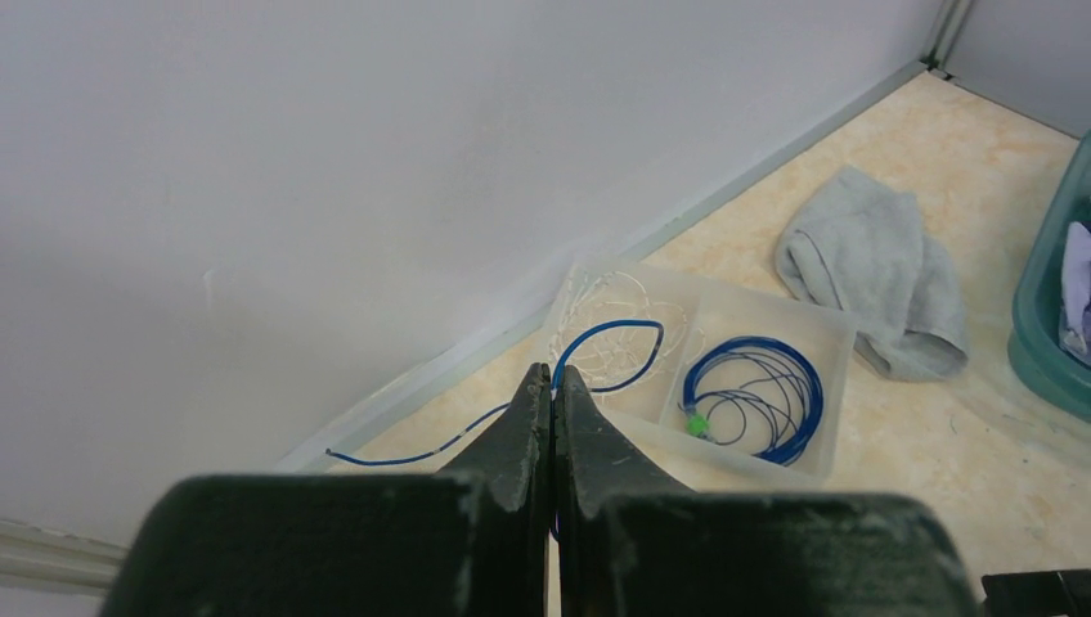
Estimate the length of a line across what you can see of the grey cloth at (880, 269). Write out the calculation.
Real size ≈ 23.1 cm
Edges: (806, 202), (966, 347)
Size in pixels = √((966 − 806)² + (347 − 202)²) = 216 px
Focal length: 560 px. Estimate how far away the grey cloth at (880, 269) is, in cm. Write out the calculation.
Depth = focal length × real size ÷ size in pixels = 560 × 23.1 ÷ 216 = 59.9 cm
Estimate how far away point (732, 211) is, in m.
0.692
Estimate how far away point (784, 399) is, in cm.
54.5
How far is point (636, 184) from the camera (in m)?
0.630
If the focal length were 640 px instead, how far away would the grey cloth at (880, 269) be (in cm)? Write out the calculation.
Depth = focal length × real size ÷ size in pixels = 640 × 23.1 ÷ 216 = 68.4 cm
